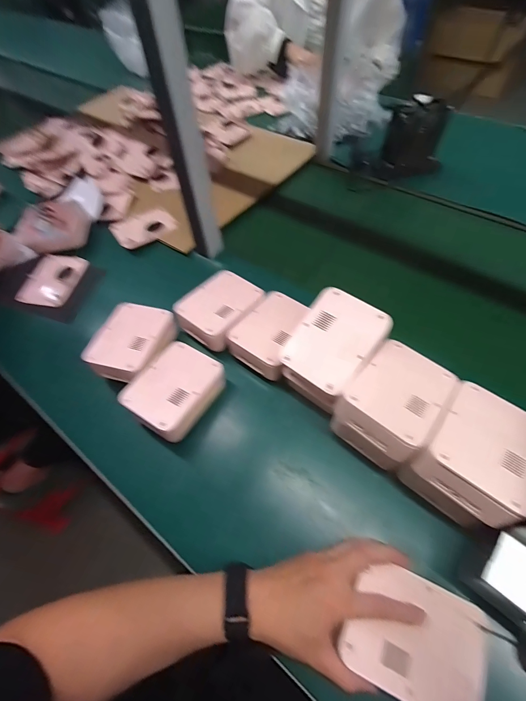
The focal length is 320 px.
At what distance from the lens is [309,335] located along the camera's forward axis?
1.410ft

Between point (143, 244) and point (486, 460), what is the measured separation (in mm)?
675

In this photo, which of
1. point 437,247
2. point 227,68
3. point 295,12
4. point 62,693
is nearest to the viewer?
point 62,693

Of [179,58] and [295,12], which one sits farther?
[295,12]

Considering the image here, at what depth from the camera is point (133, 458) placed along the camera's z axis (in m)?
0.52

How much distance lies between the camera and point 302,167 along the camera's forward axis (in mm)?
821

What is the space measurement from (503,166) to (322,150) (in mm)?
406

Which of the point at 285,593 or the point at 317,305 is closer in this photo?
the point at 285,593

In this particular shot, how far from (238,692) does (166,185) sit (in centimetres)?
95.2

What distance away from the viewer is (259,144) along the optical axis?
2.929ft

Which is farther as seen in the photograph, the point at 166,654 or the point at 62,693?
the point at 166,654

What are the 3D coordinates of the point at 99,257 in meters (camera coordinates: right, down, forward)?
(-0.342, -0.195, 0.675)

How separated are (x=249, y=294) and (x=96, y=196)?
0.45 metres

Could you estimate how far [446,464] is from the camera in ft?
1.04

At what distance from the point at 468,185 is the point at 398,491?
2.414 ft

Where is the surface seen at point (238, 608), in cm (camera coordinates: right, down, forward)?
(-2.3, 25.1, 31.4)

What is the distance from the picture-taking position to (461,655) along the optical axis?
0.30 meters

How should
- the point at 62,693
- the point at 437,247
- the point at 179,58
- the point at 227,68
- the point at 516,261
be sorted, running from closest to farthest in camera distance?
the point at 62,693 < the point at 179,58 < the point at 516,261 < the point at 437,247 < the point at 227,68

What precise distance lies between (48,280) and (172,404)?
0.42 metres

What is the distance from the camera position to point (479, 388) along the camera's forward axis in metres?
0.38

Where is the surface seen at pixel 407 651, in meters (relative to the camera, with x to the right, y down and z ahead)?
(0.136, 0.283, 0.304)

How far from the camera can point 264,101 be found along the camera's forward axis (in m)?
1.02

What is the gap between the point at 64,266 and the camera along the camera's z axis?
2.166 ft
